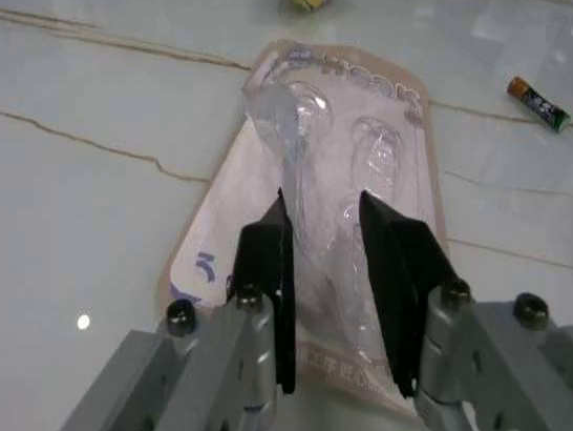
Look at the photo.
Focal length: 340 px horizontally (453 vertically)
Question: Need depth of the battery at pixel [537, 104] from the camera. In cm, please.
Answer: around 21.7 centimetres

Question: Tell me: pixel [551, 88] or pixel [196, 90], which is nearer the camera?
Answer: pixel [196, 90]

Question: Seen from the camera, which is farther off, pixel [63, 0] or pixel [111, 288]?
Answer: pixel [63, 0]

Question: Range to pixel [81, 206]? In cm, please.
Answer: around 13.7 centimetres

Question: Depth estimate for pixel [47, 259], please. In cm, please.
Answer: around 12.2 centimetres

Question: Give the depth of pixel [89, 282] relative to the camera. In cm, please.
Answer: around 11.8 centimetres

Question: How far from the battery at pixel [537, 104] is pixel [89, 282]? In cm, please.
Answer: around 26.2 centimetres

